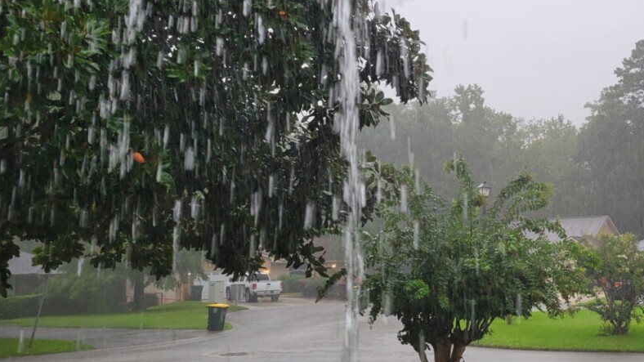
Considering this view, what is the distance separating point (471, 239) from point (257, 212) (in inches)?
106

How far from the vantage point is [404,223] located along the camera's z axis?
8.51 meters

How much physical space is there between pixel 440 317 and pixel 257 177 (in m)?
2.75

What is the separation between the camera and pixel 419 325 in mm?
8011

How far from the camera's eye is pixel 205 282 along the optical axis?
137 feet

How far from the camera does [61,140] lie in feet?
15.0

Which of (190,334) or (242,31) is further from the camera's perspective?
(190,334)

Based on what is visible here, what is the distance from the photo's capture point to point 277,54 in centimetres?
601

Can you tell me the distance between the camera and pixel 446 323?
7949mm

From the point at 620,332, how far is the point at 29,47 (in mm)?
17219

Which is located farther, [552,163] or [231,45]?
[552,163]

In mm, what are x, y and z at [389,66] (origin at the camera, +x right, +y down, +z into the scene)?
(726, -1232, 7509)

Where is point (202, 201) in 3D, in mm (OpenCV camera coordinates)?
(-1236, 211, 7196)

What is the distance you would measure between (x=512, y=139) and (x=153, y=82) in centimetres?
7375

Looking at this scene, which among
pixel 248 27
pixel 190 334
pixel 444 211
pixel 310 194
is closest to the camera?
pixel 248 27

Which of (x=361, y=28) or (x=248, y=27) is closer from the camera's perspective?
(x=248, y=27)

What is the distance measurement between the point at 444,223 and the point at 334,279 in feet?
4.89

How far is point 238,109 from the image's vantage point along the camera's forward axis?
6651 mm

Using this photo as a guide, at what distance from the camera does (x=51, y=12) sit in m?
4.39

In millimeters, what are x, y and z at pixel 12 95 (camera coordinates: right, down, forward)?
(-1860, -516, 4195)

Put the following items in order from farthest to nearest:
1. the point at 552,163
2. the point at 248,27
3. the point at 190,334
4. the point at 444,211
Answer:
the point at 552,163 → the point at 190,334 → the point at 444,211 → the point at 248,27

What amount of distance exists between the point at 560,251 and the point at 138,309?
2550 centimetres

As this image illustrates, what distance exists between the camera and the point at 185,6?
5.41 m
